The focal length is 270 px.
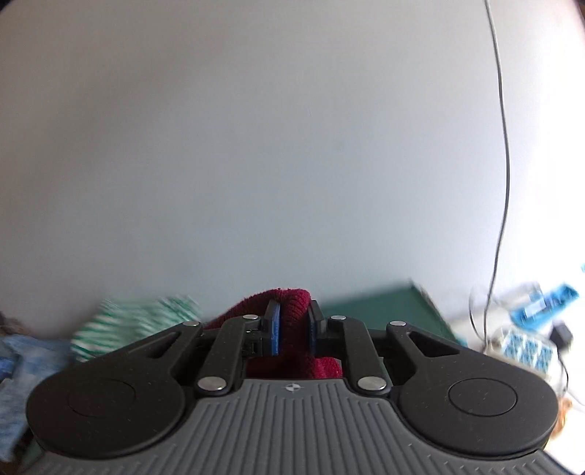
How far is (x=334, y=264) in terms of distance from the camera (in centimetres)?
52.9

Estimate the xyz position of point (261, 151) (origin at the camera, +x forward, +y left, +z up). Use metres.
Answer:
(0.438, 0.060, 0.158)

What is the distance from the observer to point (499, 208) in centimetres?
47.0

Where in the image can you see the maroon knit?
(293, 311)

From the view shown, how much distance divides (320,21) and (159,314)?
2.018ft

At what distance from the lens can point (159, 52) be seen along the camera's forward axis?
1.138 feet

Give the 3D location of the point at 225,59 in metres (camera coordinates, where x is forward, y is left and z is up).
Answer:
(0.364, 0.119, 0.308)

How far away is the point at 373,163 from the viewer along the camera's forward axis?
0.448m

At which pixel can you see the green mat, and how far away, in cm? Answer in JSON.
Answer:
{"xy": [384, 307], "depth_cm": 51.7}

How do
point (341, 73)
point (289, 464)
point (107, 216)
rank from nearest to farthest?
1. point (289, 464)
2. point (341, 73)
3. point (107, 216)

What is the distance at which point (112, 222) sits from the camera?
1.597ft

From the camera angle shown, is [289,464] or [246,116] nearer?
[289,464]

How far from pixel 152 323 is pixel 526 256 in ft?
2.886

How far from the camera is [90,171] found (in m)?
0.437

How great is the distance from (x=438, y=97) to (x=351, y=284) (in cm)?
40.5

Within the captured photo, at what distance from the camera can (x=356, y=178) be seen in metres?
0.460

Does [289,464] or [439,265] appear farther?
[439,265]

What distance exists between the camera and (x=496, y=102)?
1.235 feet

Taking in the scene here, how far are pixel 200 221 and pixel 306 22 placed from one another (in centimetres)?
40.6
